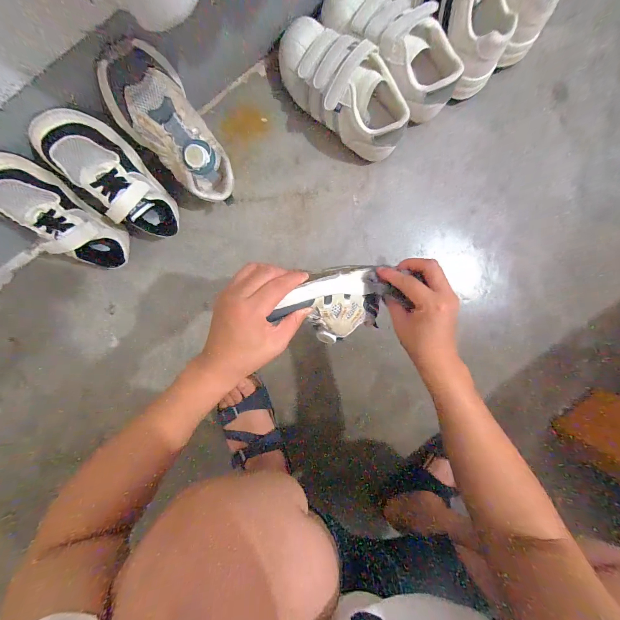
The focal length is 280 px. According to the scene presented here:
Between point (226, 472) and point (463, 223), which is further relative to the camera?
point (463, 223)

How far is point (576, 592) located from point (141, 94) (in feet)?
2.17

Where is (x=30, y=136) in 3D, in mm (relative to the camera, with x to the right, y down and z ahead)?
(-317, -197, 318)

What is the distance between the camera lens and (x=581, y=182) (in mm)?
524

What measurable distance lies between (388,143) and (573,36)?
1.266ft

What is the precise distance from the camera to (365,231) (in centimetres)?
52.2

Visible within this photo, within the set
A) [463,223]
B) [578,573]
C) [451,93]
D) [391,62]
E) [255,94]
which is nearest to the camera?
[578,573]

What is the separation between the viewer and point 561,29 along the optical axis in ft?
1.60

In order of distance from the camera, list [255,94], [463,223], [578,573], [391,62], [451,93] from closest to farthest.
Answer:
[578,573] < [391,62] < [451,93] < [255,94] < [463,223]

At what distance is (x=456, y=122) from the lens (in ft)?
1.62

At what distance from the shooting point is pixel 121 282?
18.73 inches

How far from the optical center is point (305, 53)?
1.376 feet

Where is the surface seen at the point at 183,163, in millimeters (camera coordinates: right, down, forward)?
(-170, -196, 375)

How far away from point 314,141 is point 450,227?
0.978 feet

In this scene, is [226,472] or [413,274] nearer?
[413,274]

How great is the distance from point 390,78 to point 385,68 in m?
0.01

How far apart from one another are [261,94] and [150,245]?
1.064 feet

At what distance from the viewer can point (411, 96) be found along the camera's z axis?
425 millimetres

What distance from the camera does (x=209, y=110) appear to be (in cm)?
47.5

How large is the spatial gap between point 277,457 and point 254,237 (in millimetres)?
397

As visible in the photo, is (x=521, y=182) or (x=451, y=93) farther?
(x=521, y=182)

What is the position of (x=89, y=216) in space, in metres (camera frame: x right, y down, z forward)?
(-0.312, -0.131, 0.396)

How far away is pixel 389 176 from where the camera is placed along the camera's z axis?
0.51 m
